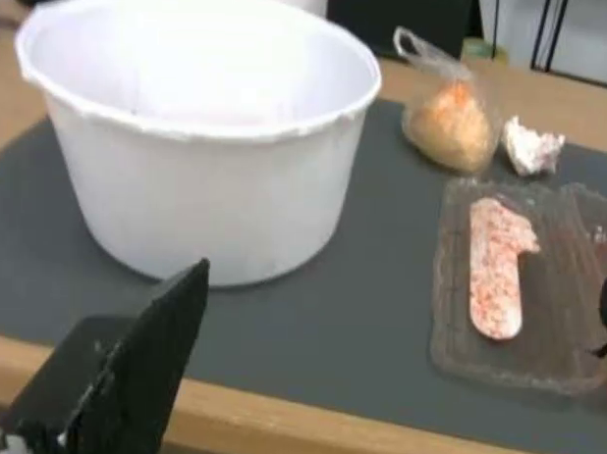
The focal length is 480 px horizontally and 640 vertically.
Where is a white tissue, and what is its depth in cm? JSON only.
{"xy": [534, 150], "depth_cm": 48.5}
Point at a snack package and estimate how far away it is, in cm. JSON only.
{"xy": [453, 124], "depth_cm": 45.4}
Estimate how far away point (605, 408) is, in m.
0.297
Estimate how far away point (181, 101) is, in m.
0.393
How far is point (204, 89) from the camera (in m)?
0.400
